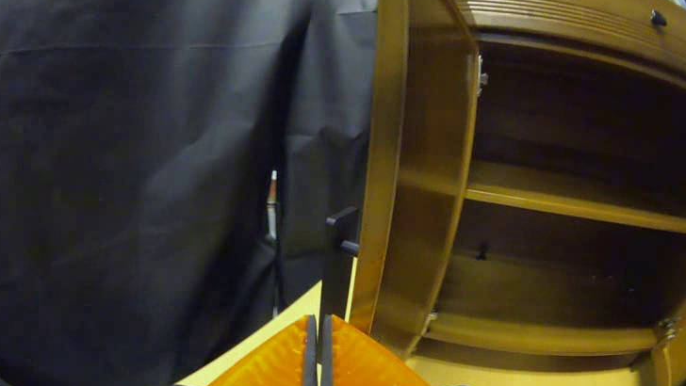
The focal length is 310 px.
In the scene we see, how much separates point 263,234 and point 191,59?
485 millimetres

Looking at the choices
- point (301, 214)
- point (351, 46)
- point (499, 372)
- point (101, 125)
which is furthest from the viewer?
point (301, 214)

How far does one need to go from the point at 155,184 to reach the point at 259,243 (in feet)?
1.15

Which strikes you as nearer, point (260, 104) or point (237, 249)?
point (260, 104)

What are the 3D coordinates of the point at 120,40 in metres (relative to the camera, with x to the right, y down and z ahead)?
(-0.327, -0.256, 0.298)

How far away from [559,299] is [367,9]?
33.01 inches

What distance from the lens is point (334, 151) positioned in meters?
0.67

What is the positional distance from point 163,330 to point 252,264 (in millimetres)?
296

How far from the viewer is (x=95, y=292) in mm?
354

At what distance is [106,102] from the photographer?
31.6cm

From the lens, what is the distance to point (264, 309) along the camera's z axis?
2.553 feet

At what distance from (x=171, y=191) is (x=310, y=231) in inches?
14.52

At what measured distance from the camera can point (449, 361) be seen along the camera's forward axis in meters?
0.51

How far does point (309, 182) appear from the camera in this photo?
0.68 m

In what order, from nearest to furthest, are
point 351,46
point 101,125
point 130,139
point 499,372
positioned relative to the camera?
point 101,125 → point 130,139 → point 499,372 → point 351,46

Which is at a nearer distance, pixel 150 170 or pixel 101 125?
pixel 101 125

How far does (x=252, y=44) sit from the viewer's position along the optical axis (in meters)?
0.48

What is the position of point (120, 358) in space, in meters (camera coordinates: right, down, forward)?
(-0.445, 0.395, 0.397)

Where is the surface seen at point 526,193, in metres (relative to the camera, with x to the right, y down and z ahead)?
(0.232, 0.003, 0.331)

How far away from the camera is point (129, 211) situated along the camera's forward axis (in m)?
0.39

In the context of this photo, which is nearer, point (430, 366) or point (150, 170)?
point (150, 170)

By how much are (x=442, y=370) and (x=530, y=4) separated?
0.69 metres

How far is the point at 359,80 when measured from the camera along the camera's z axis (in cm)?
62.1
